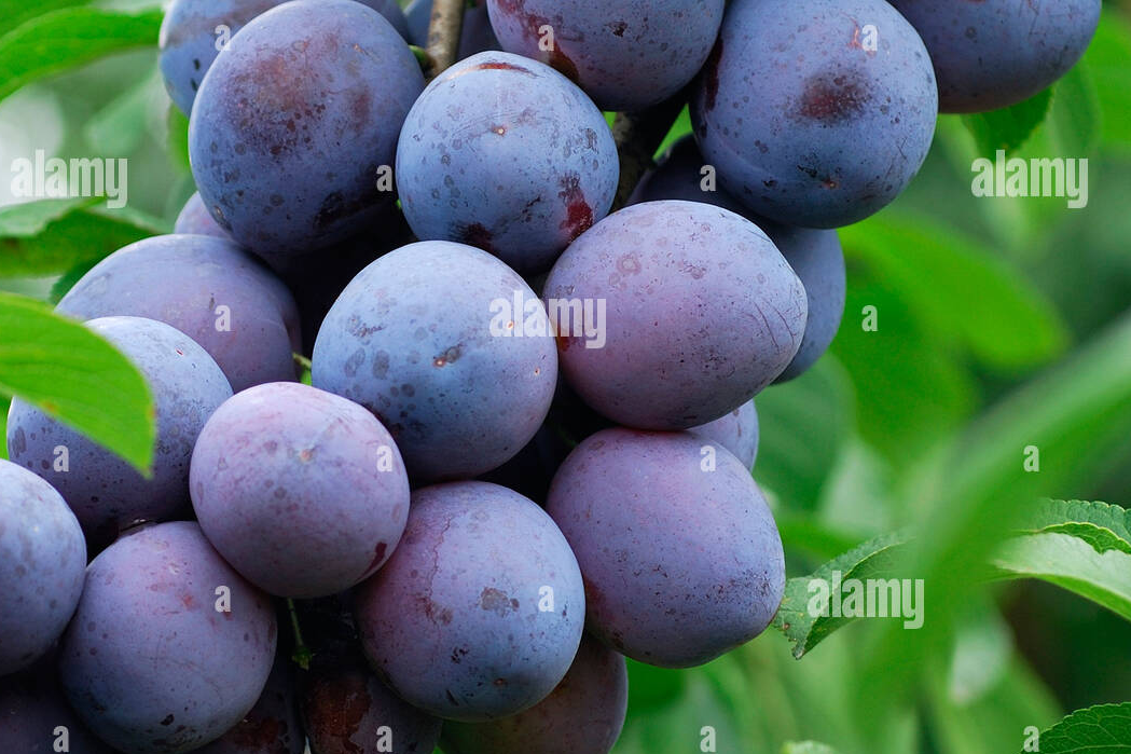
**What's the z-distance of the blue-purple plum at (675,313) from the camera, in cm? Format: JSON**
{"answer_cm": 33.2}

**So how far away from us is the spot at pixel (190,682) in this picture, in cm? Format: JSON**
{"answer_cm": 31.0}

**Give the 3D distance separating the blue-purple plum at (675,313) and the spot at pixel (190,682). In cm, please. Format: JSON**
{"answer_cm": 8.9}

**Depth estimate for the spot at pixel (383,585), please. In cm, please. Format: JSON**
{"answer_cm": 32.7}

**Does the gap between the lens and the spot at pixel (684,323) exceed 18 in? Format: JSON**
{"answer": false}

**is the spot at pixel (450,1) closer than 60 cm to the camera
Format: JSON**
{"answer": true}

